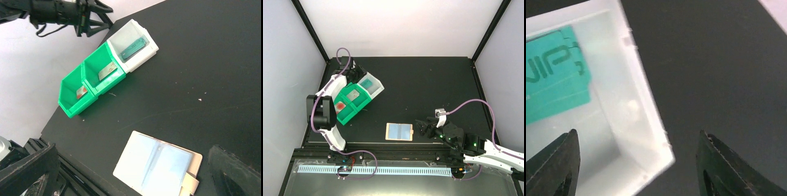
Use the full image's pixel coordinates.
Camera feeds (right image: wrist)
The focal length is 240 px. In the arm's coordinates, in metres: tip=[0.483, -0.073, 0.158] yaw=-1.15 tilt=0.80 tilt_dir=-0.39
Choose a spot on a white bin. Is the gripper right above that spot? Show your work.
White bin: pixel (636, 91)
Going straight down, the gripper lands at: (544, 110)
Offset right in the picture ≈ 0.049 m
Offset up in the picture ≈ 0.017 m
Picture right, in the arm's axes = (cos(yaw), sin(yaw)) = (cos(-1.15), sin(-1.15)) = (0.408, -0.913)
Picture up, in the arm's axes = (-sin(yaw), cos(yaw)) = (0.913, 0.408)
Move = offset right · picture right + offset up · picture up = 0.049 · (0.408, -0.913) + 0.017 · (0.913, 0.408) = (0.036, -0.038) m
Target = tip + move = (0.483, -0.073) + (0.036, -0.038) = (0.519, -0.111) m
Length of the move = √(0.036² + (-0.038)²) = 0.052 m
Lined up (within 0.02 m)? 0.052 ≥ 0.02, so no
